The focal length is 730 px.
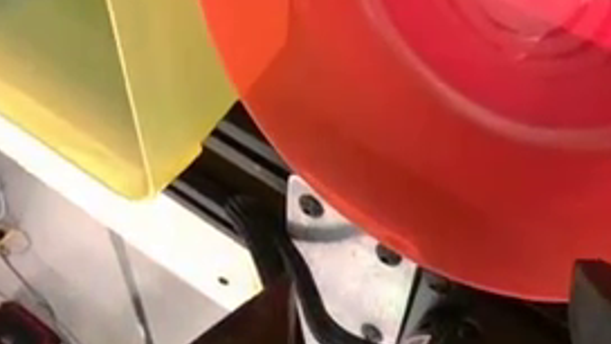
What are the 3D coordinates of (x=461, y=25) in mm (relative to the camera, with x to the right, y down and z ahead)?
(39, -36, 179)

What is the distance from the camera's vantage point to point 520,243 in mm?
169

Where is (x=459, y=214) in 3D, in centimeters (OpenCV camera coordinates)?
(3.9, 1.1, 18.2)

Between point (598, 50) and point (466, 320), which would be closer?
point (598, 50)

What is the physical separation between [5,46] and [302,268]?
0.403 feet

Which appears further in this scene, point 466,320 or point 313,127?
point 466,320

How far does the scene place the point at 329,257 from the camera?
24.6 centimetres

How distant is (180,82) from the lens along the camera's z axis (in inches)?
6.97

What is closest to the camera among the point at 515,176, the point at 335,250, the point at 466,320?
the point at 515,176

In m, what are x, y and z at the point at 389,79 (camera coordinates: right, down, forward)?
(0.023, -0.024, 0.192)

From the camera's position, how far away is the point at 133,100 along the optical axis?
0.164m

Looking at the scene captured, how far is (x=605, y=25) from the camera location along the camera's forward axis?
15.5 centimetres

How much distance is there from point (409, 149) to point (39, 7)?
14.5cm

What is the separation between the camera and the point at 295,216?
9.60 inches

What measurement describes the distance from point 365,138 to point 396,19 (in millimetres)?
32

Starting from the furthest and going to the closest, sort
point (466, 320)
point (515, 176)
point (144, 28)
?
point (466, 320), point (515, 176), point (144, 28)

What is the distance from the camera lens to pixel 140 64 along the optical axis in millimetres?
160

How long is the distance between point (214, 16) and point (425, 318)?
4.85 inches

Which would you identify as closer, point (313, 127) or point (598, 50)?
point (598, 50)

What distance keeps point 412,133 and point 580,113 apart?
0.141 ft

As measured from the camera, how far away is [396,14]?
18.7 centimetres

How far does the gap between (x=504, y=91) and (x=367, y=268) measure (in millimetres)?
81

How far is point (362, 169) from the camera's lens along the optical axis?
18.7cm
